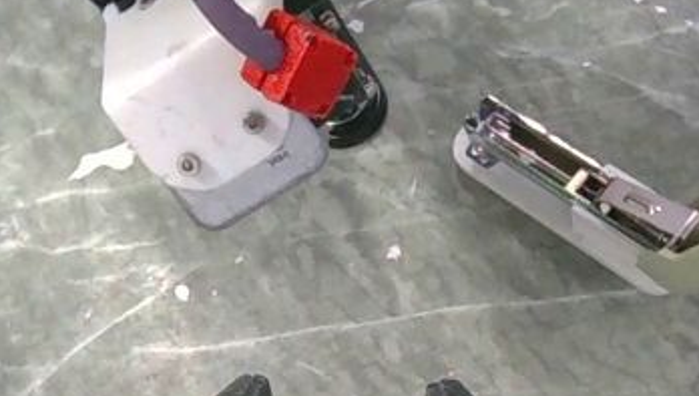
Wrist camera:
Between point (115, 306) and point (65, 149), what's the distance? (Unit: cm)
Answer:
9.0cm.
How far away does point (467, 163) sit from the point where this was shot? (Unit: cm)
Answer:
35.6cm.
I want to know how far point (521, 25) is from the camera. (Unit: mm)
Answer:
378mm.
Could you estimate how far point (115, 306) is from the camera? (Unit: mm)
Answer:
386mm.
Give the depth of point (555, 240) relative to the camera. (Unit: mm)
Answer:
336mm.
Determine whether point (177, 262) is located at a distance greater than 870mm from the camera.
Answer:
No.
